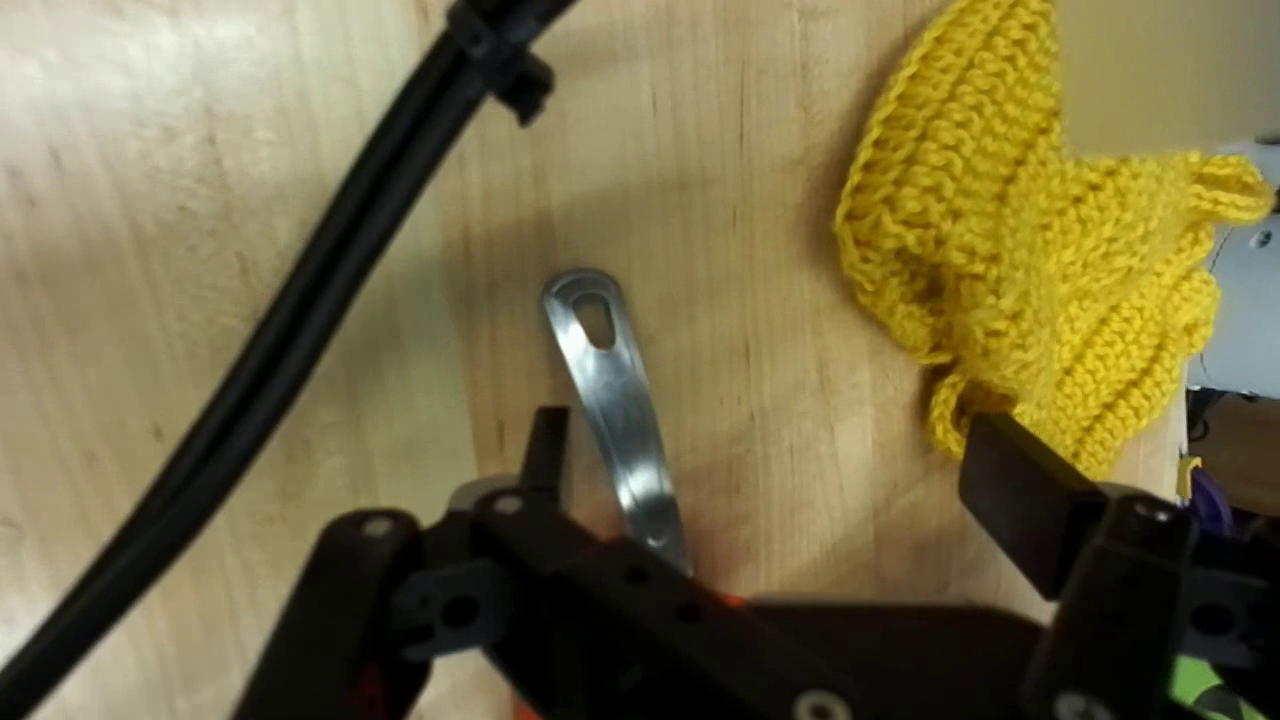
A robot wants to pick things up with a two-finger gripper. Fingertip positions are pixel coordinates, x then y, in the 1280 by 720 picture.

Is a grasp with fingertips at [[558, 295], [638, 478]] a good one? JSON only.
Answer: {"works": false, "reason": "too_narrow"}

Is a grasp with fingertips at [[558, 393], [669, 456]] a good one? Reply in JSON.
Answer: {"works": false, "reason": "finger_hits_object"}

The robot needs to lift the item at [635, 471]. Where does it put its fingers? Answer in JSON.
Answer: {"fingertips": [[549, 457], [677, 399]]}

